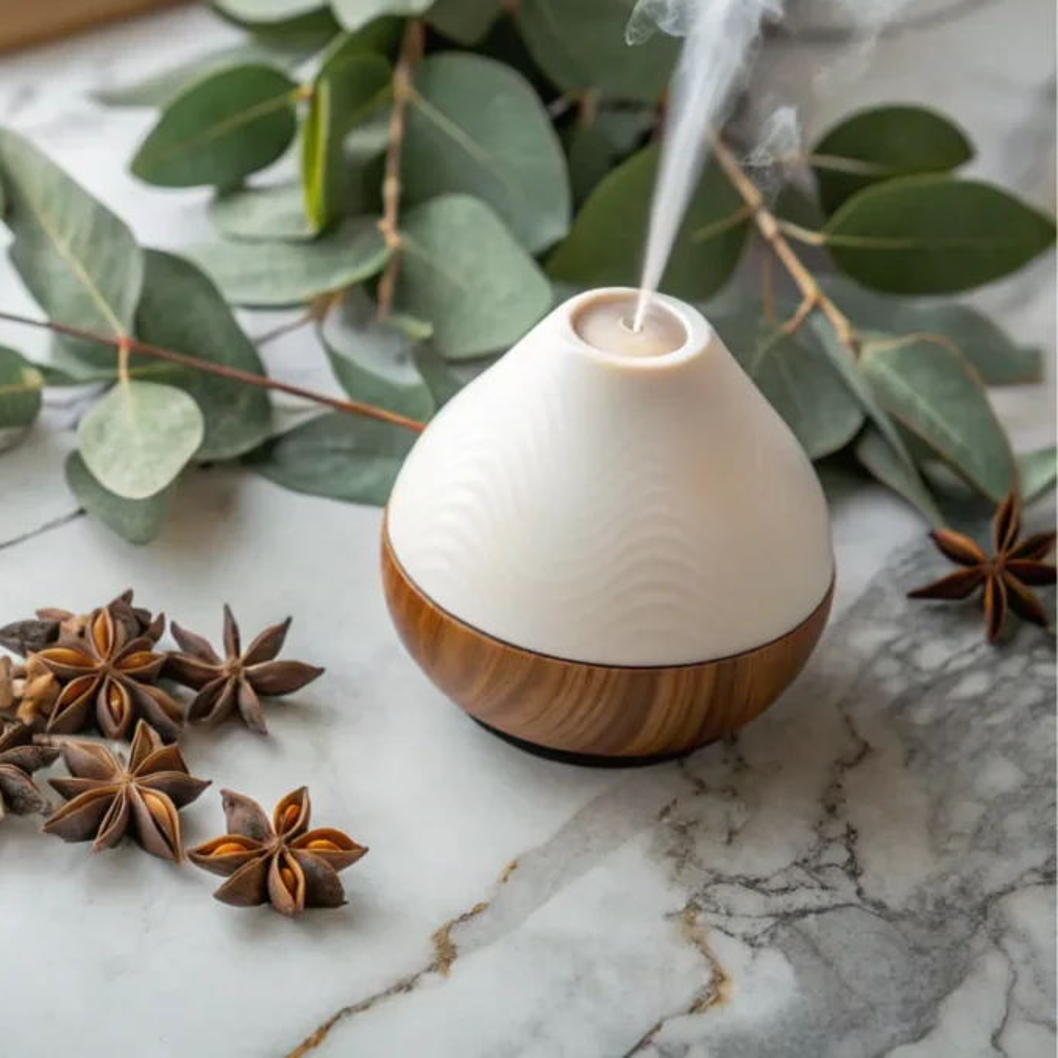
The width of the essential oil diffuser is 92 mm.
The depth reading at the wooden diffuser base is 505 mm.
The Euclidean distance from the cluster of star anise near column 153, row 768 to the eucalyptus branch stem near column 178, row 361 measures 129 mm.
